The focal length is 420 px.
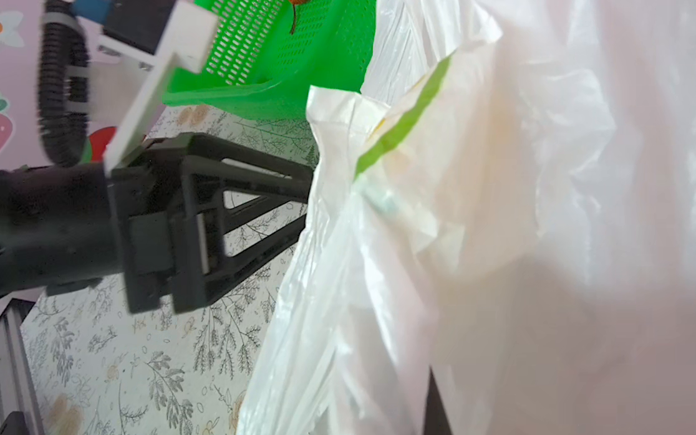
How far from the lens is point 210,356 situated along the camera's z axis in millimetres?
413

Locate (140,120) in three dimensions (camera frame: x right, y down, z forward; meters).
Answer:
(-0.090, -0.042, 0.197)

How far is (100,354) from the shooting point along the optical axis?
1.733 feet

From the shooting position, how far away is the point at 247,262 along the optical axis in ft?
0.733

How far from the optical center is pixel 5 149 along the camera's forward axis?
0.651m

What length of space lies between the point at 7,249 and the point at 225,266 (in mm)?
90

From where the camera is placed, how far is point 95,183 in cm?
22.0

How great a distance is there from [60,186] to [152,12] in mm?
87

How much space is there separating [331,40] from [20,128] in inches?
21.64

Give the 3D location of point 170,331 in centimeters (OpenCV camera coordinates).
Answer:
(-16.8, 9.9, 46.3)

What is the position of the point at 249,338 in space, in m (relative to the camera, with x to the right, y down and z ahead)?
(-0.078, 0.091, 0.389)

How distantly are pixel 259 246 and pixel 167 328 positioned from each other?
0.940 ft

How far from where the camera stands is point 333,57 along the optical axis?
13.05 inches

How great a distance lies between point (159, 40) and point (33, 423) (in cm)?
51.8

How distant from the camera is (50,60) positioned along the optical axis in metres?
0.186

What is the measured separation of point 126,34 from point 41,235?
9.2cm

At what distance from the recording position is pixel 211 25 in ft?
0.677

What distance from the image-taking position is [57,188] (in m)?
0.216
